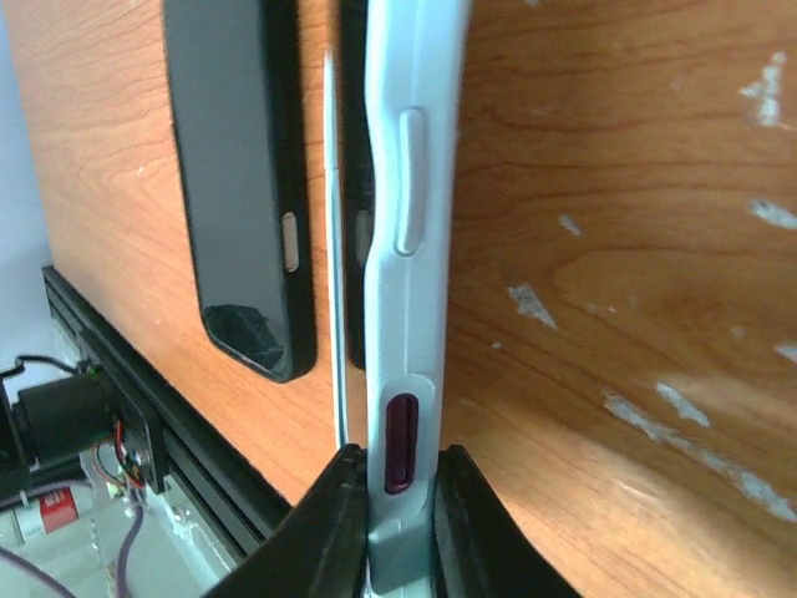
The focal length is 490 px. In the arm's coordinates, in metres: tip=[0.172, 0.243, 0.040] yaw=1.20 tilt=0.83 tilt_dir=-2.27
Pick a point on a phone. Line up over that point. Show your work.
Phone: at (233, 67)
Spot straight below the gripper: (503, 409)
Offset right in the image ≈ -0.095 m
Offset up in the image ≈ 0.090 m
Image right, in the arm's axes = (cos(yaw), sin(yaw)) = (cos(1.20), sin(1.20)) = (0.362, 0.932)
Image up, in the arm's axes = (-sin(yaw), cos(yaw)) = (-0.932, 0.362)
Move = offset right * image right + offset up * image up = -0.095 * (0.362, 0.932) + 0.090 * (-0.932, 0.362) = (-0.118, -0.056) m
Goal = tip + move = (0.172, 0.243) + (-0.118, -0.056) = (0.054, 0.187) m
Length of the move = sqrt((-0.118)^2 + (-0.056)^2) = 0.131 m
Lined up before moving (within 0.02 m)? 0.131 >= 0.02, so no
